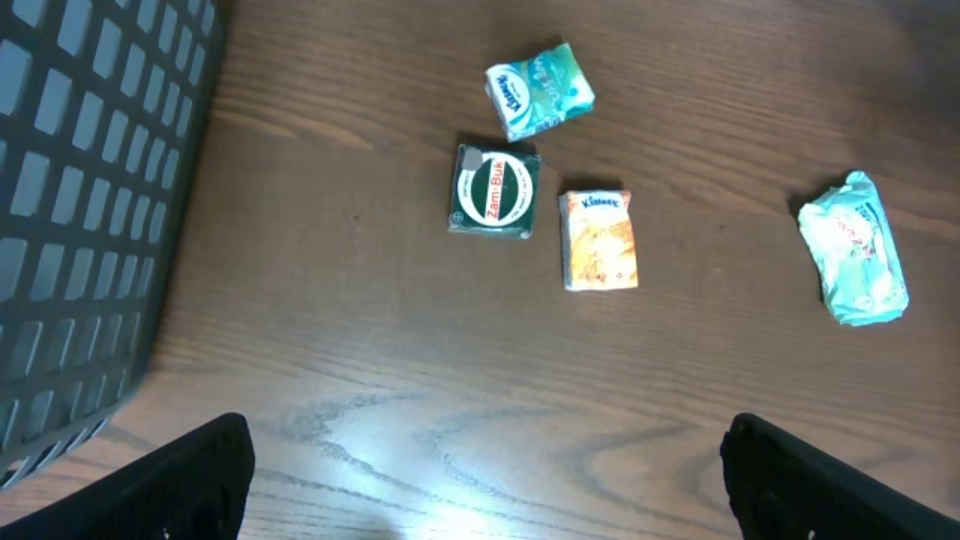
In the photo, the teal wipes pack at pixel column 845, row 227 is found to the right of the gripper.
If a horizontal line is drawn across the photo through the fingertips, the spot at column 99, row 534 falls below it.
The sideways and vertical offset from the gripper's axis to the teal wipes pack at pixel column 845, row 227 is 283 mm right and 63 mm down.
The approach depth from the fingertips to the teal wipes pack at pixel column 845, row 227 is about 284 mm.
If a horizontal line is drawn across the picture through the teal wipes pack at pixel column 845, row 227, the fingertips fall below it.
